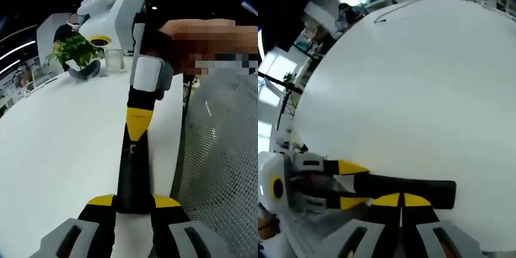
Q1. Pick the farther one: point column 432, row 47 or the remote control at column 410, row 188.
[1] point column 432, row 47
[2] the remote control at column 410, row 188
A1. 1

Q2. Is point column 383, row 156 nearer the camera than point column 324, row 138 is?
[1] Yes
[2] No
A2. 1

Q3. Looking at this photo, what's the depth of point column 487, row 184?
[1] 63 millimetres
[2] 90 millimetres
[3] 44 millimetres
[4] 31 millimetres
A3. 2

